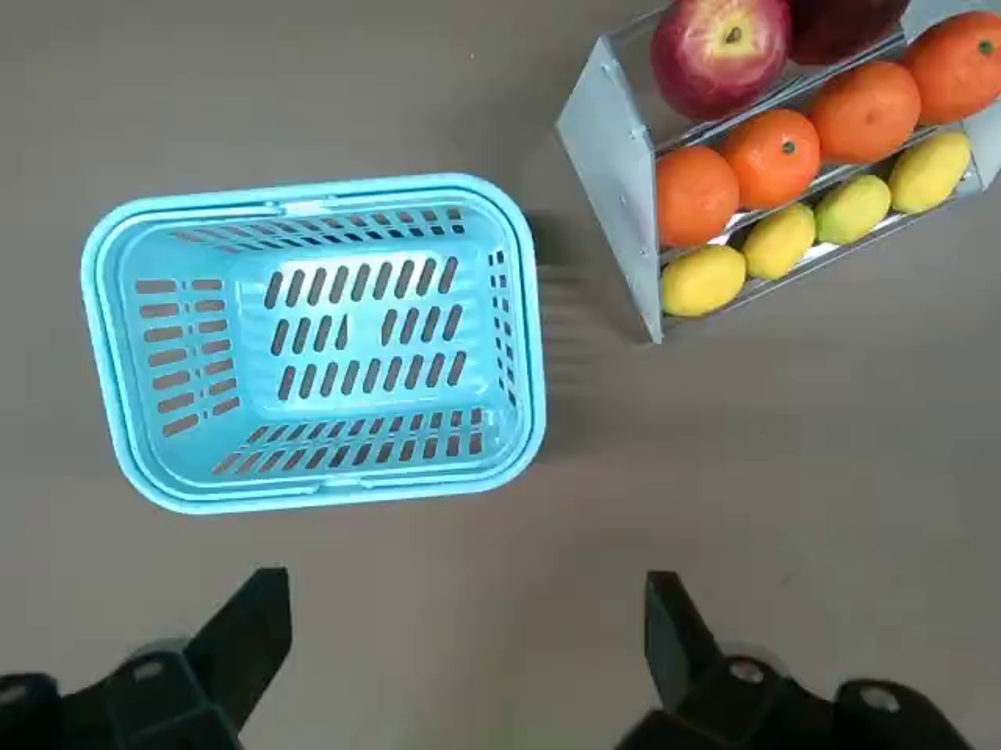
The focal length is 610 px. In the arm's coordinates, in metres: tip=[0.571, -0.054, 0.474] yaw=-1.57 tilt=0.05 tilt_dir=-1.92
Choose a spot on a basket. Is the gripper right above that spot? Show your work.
Basket: pixel (313, 196)
Going straight down, the gripper lands at: (482, 367)
Offset right in the picture ≈ -0.116 m
Offset up in the picture ≈ 0.142 m
Picture right, in the arm's axes = (cos(yaw), sin(yaw)) = (cos(-1.57), sin(-1.57)) = (0.001, -1.000)
Picture up, in the arm's axes = (-sin(yaw), cos(yaw)) = (1.000, 0.001)
Move = offset right × picture right + offset up × picture up = -0.116 × (0.001, -1.000) + 0.142 × (1.000, 0.001) = (0.142, 0.116) m
Target = tip + move = (0.571, -0.054) + (0.142, 0.116) = (0.713, 0.062) m
Length of the move = √(0.142² + 0.116²) = 0.183 m
Lined up (within 0.02 m)? 0.183 ≥ 0.02, so no
